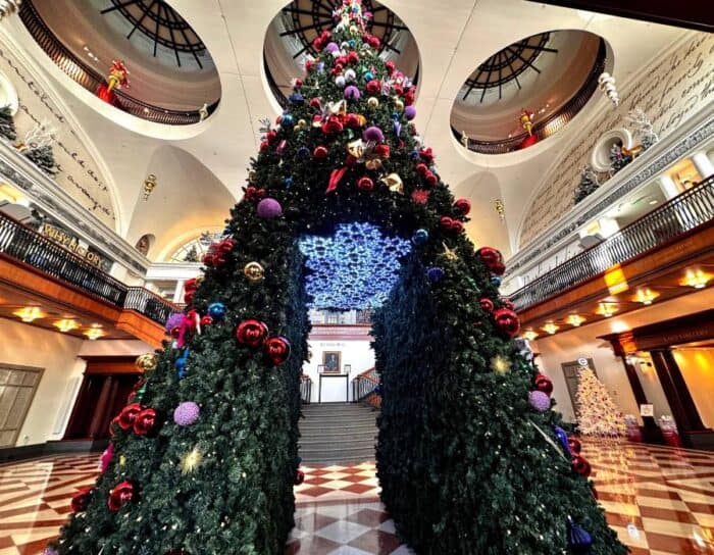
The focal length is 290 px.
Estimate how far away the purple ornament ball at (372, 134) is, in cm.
183.1
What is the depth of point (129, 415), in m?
1.20
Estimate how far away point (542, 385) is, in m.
1.47
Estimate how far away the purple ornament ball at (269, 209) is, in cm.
167.6
